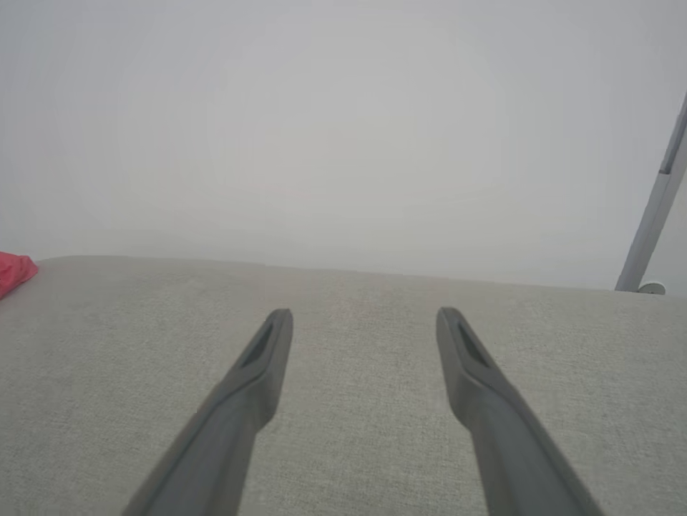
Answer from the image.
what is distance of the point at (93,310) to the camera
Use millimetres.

about 406 mm

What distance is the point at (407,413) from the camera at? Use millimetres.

about 252 mm

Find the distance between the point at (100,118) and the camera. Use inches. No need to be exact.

about 23 in

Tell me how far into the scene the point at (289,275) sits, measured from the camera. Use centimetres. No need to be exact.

about 45 cm

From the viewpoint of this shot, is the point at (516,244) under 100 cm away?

yes

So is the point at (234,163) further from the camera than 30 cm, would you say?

yes

